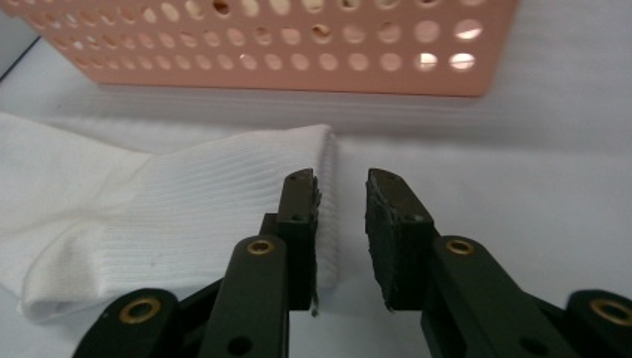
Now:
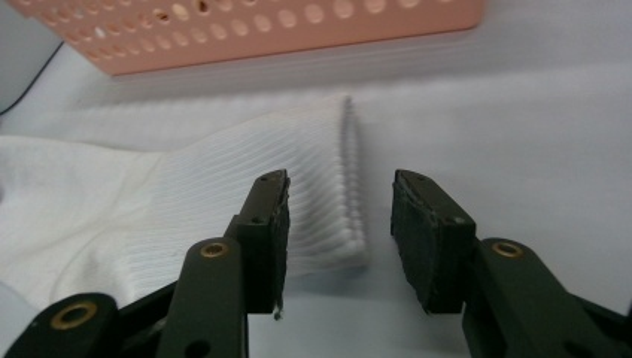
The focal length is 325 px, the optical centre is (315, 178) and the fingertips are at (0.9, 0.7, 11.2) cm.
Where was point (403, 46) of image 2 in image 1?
[411, 104]
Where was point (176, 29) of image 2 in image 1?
[180, 53]
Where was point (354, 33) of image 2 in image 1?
[364, 84]
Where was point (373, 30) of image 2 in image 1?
[384, 84]
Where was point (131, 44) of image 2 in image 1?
[127, 58]
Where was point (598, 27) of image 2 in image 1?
[592, 115]
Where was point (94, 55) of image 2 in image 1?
[83, 63]
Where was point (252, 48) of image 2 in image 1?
[257, 81]
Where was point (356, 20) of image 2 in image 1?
[369, 73]
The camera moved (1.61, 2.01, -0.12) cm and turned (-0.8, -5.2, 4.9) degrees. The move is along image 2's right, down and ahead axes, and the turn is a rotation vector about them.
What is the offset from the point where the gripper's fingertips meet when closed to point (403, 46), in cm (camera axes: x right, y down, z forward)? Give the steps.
Match in image 1: (411, 104)
Lens distortion: small
Without the rotation = (411, 104) rotated by (0.8, 5.2, -4.9) degrees = (437, 87)
Disparity in y = 87 - 46 = 41 px
Pixels from centre = 87 - 178 = -91 px
Depth = (focal length · move down - pixels from centre · move ahead) / disparity = (325 · 2.01 - (-91) · (-0.12)) / 41 = (653.25 - 10.92) / 41 = 642.33 / 41 = 15.7 cm
Right of the camera = (x - centre x) · depth / focal length = (403 - 315) · 15.7 / 325 = 4.3 cm
Down from the camera = (y - centre y) · depth / focal length = (46 - 178) · 15.7 / 325 = -6.4 cm
From the fingertips = (right, down, depth) - fingertips = (4.3, -6.4, 15.7) - (0.9, 0.7, 11.2) = (3.4, -7.1, 4.5) cm
Between the fingers? no
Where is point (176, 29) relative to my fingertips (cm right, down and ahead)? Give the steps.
Match in image 1: (180, 53)
Lens distortion: small
Without the rotation = (180, 53) rotated by (0.8, 5.2, -4.9) degrees = (203, 63)
Disparity in y = 63 - 29 = 34 px
Pixels from centre = 63 - 178 = -115 px
Depth = (focal length · move down - pixels from centre · move ahead) / disparity = (325 · 2.01 - (-115) · (-0.12)) / 34 = (653.25 - 13.8) / 34 = 639.45 / 34 = 18.8 cm
Right of the camera = (x - centre x) · depth / focal length = (176 - 315) · 18.8 / 325 = -8.0 cm
Down from the camera = (y - centre y) · depth / focal length = (29 - 178) · 18.8 / 325 = -8.6 cm
From the fingertips = (right, down, depth) - fingertips = (-8.0, -8.6, 18.8) - (0.9, 0.7, 11.2) = (-8.9, -9.3, 7.6) cm
Between the fingers? no
